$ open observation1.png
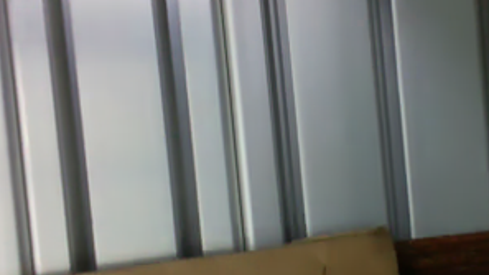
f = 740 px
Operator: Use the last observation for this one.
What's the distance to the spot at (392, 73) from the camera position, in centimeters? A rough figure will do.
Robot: 27cm
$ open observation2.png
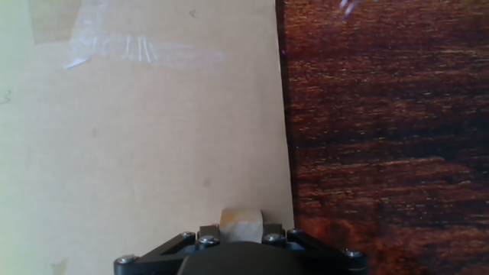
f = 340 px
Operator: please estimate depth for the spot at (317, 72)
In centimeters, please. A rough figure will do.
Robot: 27cm
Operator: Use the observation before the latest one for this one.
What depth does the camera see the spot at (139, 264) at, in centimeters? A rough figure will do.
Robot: 28cm
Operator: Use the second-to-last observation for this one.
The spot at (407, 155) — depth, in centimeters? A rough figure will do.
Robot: 27cm
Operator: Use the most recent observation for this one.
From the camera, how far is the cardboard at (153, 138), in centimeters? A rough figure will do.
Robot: 27cm
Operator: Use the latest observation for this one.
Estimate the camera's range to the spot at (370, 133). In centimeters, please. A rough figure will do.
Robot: 28cm
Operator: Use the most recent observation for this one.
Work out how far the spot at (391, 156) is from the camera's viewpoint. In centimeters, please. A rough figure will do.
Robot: 28cm
